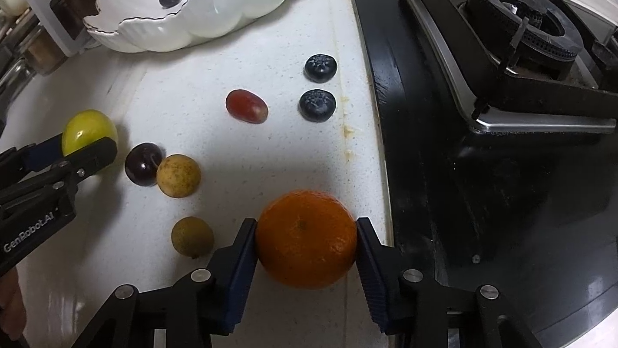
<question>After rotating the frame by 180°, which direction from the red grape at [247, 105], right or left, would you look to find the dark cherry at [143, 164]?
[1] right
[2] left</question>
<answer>1</answer>
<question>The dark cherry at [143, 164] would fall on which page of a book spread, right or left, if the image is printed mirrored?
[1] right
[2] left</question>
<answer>1</answer>
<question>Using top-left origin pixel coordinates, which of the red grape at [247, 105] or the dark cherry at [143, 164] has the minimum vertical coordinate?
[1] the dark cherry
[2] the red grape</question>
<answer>2</answer>
